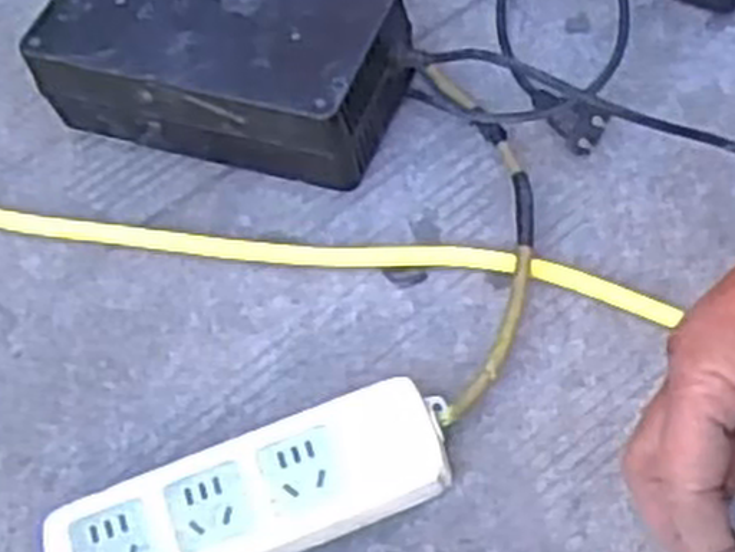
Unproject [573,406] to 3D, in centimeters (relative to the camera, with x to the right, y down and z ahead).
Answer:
(9.3, 5.9, 50.6)

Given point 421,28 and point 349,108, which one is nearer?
point 349,108

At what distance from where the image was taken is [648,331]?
0.513 m

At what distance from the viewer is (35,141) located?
62.2cm

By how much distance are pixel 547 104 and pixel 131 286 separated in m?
0.221

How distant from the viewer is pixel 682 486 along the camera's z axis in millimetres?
315

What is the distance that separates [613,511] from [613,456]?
2.5 centimetres

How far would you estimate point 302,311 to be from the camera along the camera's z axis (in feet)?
1.812

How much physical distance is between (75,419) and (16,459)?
3.1 cm

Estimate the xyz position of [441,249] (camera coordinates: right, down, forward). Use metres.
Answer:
(0.036, -0.013, 0.544)

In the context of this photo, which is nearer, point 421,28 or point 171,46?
point 171,46

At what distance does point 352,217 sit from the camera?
22.44 inches

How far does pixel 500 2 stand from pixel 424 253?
0.156 meters

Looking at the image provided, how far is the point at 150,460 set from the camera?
532mm

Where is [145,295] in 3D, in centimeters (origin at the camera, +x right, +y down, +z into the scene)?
(-10.5, 1.0, 57.1)

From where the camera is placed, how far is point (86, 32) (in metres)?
0.566

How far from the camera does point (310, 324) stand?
1.799 feet

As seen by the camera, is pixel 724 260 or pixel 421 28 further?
pixel 421 28

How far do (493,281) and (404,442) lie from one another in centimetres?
9.9

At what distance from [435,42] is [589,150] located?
0.109 metres

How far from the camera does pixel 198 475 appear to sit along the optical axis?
1.612ft
